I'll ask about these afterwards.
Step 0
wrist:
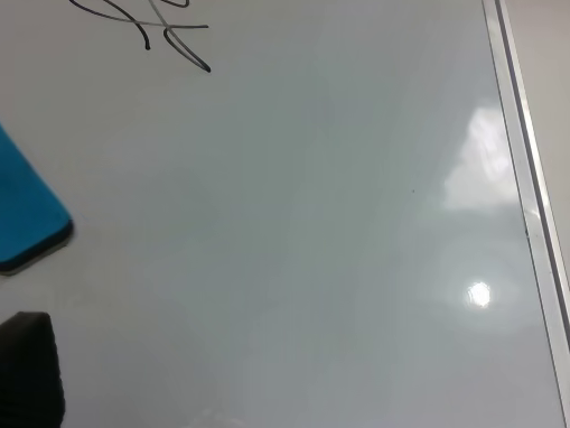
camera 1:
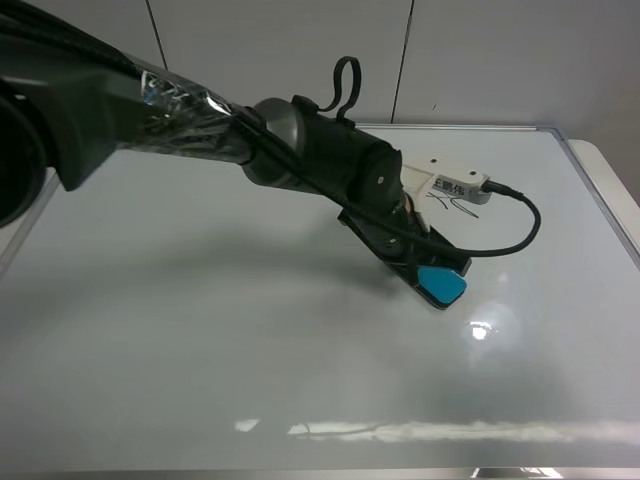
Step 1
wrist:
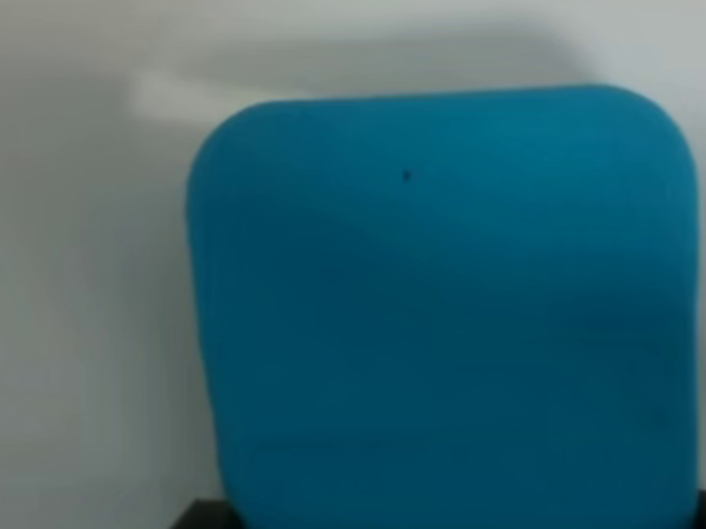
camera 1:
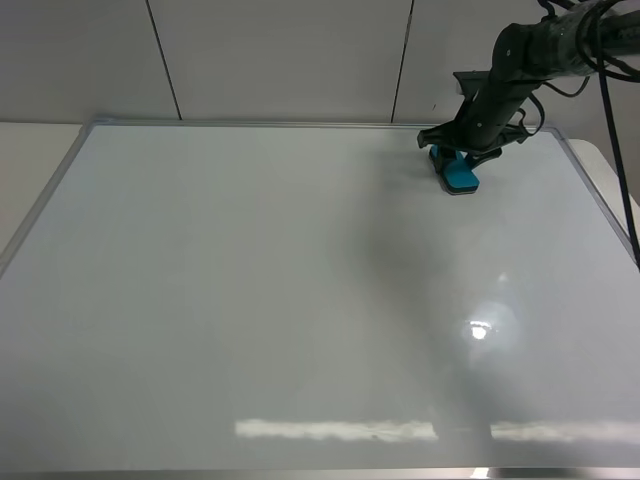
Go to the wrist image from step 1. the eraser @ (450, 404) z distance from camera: 10.9 cm.
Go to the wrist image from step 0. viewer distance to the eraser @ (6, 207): 42.4 cm.
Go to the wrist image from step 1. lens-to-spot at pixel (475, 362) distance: 10.9 cm.
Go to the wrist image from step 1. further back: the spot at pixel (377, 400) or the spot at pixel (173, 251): The spot at pixel (173, 251).
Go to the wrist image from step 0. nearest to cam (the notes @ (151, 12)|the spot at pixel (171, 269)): The spot at pixel (171, 269).
